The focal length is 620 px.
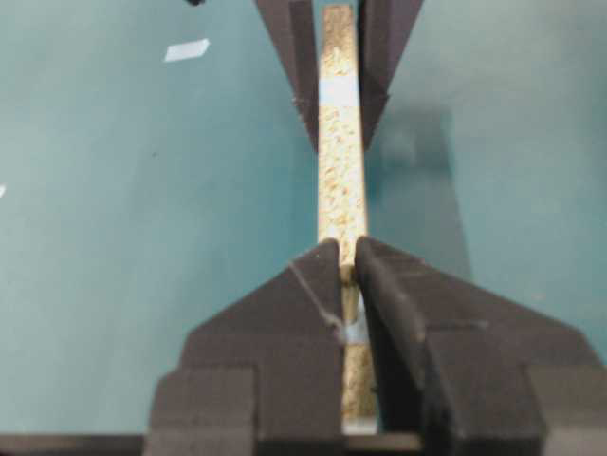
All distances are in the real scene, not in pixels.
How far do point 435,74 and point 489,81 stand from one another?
0.023 metres

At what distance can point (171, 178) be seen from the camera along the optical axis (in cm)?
25.7

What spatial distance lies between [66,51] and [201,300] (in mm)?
168

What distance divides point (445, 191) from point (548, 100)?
0.219 ft

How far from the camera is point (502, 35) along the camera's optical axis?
0.283 m

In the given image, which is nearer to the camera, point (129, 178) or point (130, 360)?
point (130, 360)

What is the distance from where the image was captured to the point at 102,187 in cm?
25.8

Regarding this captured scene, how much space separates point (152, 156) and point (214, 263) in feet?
0.213

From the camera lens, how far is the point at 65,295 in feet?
0.745

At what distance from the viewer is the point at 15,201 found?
25.5 cm

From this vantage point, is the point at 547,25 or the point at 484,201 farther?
the point at 547,25

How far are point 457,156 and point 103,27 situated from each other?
0.196 m

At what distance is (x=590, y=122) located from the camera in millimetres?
249

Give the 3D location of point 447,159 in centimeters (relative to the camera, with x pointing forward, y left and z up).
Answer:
(24.6, -5.9, 3.1)

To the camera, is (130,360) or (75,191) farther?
(75,191)

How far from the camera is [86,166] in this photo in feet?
0.871

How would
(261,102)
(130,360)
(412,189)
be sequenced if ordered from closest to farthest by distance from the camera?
(130,360) → (412,189) → (261,102)

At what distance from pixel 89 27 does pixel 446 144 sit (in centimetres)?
19.7

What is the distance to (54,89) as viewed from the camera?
0.293 meters

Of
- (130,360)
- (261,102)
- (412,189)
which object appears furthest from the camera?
(261,102)

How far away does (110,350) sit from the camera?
0.693ft

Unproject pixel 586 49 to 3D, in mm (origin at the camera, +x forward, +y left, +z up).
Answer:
(271, -127, 82)

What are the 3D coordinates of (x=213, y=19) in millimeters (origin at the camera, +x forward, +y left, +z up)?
(312, 43, 110)
